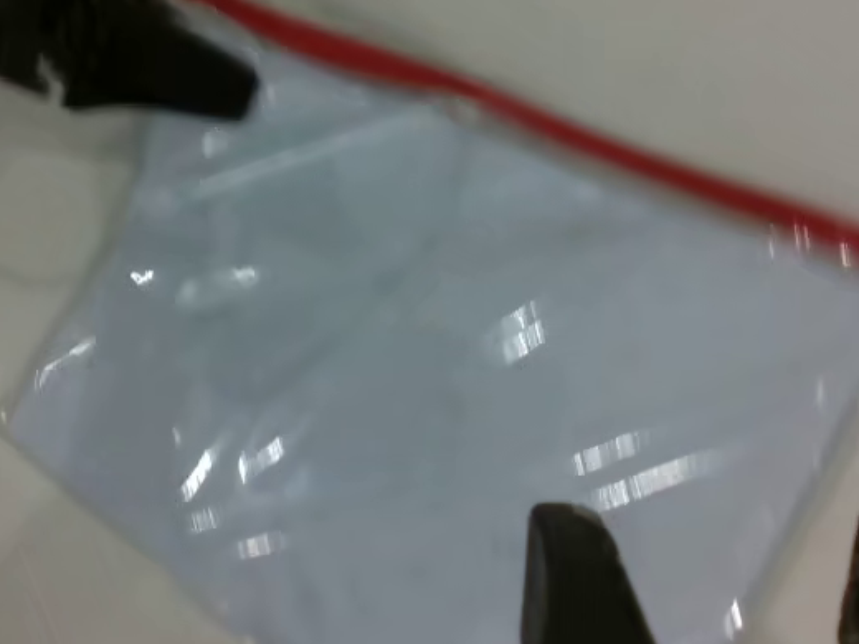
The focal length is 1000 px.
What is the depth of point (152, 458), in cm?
38.8
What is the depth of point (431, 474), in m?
0.341
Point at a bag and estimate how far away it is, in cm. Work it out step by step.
Position in the image: (431, 340)
Edges: (86, 282), (778, 553)
Apparent size = sqrt((778 - 86)**2 + (553 - 282)**2) = 743 px
Real size ~ 28.2 cm
Distance from the camera = focal length * real size / apparent size = 1000 * 28.2 / 743 = 38.0 cm
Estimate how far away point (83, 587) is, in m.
0.382
